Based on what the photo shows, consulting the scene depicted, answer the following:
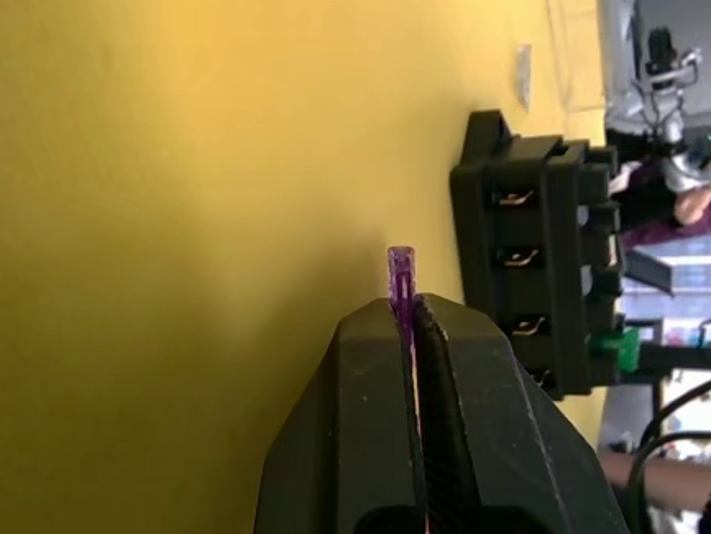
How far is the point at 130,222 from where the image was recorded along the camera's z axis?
0.070 meters

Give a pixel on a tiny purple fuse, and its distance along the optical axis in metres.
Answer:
(401, 276), 0.102 metres

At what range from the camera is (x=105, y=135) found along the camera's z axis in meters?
0.068

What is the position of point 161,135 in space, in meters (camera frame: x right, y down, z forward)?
(-0.022, -0.015, 0.074)

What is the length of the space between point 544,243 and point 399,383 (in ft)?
0.304

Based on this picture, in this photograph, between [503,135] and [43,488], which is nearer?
[43,488]

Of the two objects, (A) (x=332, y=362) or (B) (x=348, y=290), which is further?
(B) (x=348, y=290)

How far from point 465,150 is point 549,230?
0.029m

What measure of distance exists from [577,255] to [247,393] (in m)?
0.095

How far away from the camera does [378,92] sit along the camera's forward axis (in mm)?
121

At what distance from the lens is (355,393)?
0.069 meters

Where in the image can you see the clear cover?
(575,23)

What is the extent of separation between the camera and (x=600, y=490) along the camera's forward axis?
0.062 metres

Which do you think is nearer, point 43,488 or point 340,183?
point 43,488

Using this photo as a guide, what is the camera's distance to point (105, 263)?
0.068 metres

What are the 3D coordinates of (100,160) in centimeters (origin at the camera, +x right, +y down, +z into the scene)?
(-2.7, -1.1, 6.7)

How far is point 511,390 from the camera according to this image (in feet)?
0.227

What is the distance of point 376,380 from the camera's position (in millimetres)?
71

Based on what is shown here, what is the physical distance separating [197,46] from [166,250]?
0.083 ft
